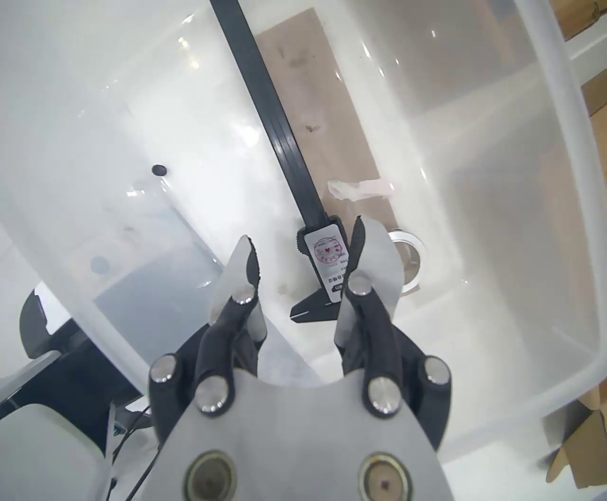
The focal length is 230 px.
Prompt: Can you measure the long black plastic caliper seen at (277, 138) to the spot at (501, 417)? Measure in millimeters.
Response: 359 mm

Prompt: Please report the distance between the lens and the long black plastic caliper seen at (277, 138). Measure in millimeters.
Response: 136 mm

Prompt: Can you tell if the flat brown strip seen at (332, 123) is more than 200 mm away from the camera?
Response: no

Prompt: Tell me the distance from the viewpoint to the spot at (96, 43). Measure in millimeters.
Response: 137 mm

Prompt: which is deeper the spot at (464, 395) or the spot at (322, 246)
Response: the spot at (464, 395)

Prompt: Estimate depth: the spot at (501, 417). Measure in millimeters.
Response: 228 mm

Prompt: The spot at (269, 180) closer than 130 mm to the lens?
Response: no

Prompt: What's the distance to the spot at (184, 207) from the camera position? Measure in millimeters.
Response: 166 mm

